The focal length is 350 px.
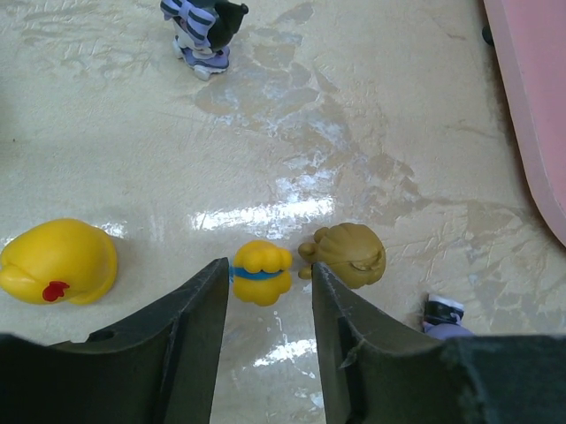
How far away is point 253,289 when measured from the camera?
0.160 meters

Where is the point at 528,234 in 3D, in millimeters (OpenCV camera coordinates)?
(183, 15, 260)

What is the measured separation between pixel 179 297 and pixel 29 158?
0.151m

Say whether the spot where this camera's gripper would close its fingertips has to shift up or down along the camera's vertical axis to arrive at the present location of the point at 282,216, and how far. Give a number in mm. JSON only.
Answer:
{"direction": "up", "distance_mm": 23}

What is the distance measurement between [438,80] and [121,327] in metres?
0.273

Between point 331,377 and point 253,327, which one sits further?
point 253,327

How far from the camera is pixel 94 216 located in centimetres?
19.2

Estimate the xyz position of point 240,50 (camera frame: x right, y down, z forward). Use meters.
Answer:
(-0.033, -0.110, 0.230)

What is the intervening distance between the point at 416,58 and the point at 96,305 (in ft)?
0.902

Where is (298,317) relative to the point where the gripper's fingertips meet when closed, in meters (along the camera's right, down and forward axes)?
(0.014, 0.038, 0.061)

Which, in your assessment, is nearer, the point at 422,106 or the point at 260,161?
the point at 260,161

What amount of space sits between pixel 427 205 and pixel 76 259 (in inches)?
8.42

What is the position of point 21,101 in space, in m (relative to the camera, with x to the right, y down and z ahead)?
(-0.151, -0.064, 0.193)

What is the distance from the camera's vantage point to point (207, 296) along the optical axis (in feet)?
0.356

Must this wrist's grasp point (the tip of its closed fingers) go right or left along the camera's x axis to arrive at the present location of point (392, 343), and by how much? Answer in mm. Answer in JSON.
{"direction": "right", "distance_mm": 29}

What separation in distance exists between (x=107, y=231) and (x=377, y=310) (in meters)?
0.161

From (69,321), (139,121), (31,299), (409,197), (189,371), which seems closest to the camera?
(189,371)

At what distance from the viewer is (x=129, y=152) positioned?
20.2 cm

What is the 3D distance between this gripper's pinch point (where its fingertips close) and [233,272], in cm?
2.6

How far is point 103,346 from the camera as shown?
0.065 m

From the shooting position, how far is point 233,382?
0.194m

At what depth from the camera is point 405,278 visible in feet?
0.755

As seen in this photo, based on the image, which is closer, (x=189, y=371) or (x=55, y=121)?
(x=189, y=371)

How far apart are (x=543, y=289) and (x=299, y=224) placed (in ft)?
0.635

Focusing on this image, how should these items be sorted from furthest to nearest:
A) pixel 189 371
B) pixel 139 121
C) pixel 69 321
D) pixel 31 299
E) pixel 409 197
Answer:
pixel 409 197, pixel 139 121, pixel 69 321, pixel 31 299, pixel 189 371

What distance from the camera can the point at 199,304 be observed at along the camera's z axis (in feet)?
0.327

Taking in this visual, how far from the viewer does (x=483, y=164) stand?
0.856 ft
